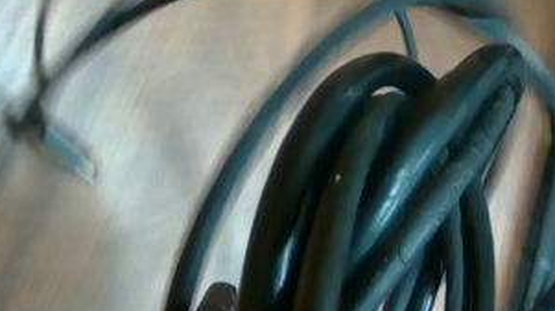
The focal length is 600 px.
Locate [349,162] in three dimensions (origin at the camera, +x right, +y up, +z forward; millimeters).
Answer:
(10, -1, 82)

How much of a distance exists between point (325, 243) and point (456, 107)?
0.109 ft

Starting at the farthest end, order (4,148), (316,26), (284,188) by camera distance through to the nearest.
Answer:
(316,26) > (4,148) > (284,188)

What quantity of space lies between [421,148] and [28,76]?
23.9cm

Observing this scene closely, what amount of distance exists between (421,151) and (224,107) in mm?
238

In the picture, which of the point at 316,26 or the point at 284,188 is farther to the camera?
the point at 316,26

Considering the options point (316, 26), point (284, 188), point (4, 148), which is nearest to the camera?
point (284, 188)

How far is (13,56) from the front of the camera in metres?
0.28

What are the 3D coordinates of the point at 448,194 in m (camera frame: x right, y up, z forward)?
(0.026, -0.006, 0.091)

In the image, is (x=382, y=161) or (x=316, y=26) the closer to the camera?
(x=382, y=161)

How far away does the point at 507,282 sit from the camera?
0.40 metres

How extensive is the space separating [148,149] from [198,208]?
0.130 feet

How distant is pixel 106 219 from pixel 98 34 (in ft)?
0.30

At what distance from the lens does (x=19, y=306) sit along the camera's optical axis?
27.8 centimetres

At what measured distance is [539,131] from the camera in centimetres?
41.1

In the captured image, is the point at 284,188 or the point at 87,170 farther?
the point at 87,170

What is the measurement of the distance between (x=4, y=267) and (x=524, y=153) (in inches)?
12.70

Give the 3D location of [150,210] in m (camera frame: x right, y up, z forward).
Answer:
(-0.064, -0.027, 0.303)

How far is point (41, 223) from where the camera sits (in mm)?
282

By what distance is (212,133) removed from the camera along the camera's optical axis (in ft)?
1.04

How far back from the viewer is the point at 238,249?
0.32m

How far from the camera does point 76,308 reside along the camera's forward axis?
28.8 centimetres

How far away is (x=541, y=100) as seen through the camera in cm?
40.9
